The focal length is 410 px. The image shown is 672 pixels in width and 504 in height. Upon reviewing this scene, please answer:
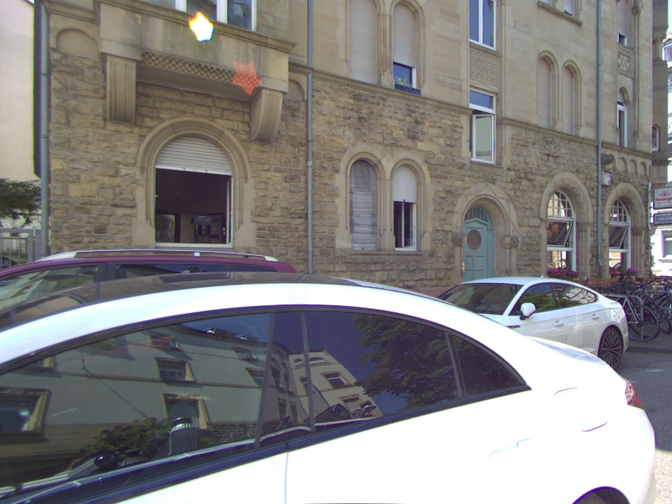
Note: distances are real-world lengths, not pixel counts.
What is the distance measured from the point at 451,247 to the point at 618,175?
8.48 metres

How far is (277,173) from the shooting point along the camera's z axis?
857cm

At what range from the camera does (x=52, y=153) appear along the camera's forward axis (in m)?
6.83

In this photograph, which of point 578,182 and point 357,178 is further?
point 578,182

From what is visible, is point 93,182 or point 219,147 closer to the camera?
point 93,182

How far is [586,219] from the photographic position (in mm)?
13569

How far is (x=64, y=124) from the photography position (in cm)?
690

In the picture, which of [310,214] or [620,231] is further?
[620,231]

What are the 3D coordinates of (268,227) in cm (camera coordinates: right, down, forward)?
(-135, -48, 842)

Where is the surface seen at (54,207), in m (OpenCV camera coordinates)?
(-4.45, -0.68, 6.81)

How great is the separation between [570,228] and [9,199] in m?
17.0

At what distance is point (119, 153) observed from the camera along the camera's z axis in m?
7.25

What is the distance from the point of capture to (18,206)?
11.3 metres

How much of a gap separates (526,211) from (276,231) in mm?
7807

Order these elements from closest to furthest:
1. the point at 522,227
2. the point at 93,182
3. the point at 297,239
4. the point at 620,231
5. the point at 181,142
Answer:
the point at 93,182
the point at 181,142
the point at 297,239
the point at 522,227
the point at 620,231

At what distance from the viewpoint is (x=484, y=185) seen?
11.4 meters

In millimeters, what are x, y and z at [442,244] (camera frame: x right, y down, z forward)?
(2767, -193, 10532)

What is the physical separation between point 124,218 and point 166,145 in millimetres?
1512

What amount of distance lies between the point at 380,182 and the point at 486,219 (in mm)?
3990

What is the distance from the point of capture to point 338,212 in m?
9.23

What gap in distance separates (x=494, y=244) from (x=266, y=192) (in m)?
6.99

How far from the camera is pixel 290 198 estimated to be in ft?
28.4

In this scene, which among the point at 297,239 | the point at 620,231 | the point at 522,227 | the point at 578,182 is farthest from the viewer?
the point at 620,231
